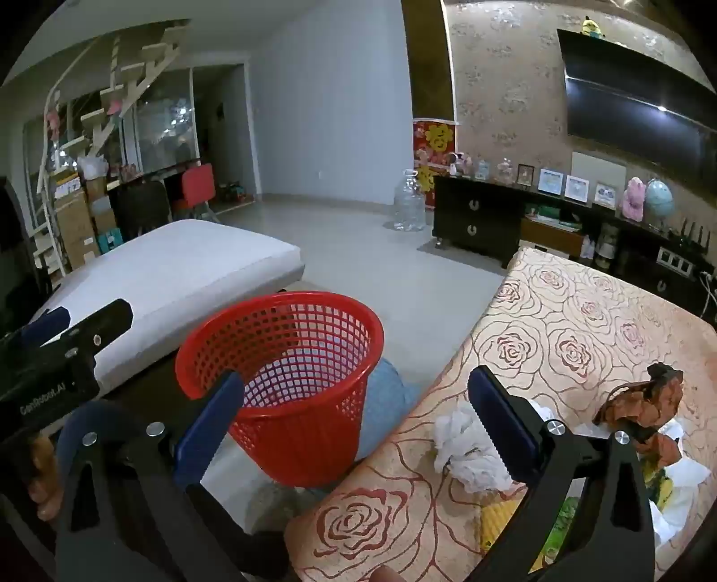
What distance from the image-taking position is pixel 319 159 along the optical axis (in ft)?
8.345

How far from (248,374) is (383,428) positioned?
0.661ft

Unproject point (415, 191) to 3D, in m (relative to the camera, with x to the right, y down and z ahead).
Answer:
(0.415, -0.728, 1.818)

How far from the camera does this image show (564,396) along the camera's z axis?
0.759ft

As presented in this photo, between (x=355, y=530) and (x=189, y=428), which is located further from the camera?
(x=355, y=530)

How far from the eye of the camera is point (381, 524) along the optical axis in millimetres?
156

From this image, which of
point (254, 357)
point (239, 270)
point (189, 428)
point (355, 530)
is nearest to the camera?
point (189, 428)

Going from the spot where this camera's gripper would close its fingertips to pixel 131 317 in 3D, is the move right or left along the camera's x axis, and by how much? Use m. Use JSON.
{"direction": "left", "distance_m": 0.136}

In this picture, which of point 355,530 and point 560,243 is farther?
point 560,243

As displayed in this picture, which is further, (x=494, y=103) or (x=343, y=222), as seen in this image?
(x=343, y=222)

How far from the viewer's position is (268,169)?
10.507 ft

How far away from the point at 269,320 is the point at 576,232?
143.5cm

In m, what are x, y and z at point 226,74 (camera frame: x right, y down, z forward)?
(-1.934, -3.283, 2.775)

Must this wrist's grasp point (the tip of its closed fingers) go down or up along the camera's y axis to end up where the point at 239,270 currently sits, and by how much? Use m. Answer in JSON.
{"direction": "up", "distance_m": 0.085}

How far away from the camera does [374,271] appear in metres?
1.413

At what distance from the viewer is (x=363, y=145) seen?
2.130m

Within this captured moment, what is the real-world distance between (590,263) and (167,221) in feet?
9.864

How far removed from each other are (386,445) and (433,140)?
198.6 cm

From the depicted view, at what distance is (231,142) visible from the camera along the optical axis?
11.271 ft

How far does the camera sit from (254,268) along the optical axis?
1.749ft

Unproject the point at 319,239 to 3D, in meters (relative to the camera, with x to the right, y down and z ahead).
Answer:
(-0.258, -0.391, 1.908)

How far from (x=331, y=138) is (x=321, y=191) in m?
0.594

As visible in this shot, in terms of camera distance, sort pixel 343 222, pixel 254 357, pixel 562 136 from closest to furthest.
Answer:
pixel 254 357 → pixel 562 136 → pixel 343 222

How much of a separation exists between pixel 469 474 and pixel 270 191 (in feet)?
12.325

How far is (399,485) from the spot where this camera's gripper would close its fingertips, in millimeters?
136

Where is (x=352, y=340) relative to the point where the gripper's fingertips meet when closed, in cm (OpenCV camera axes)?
(-0.5, 1.8, 19.8)

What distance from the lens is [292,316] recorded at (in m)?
0.359
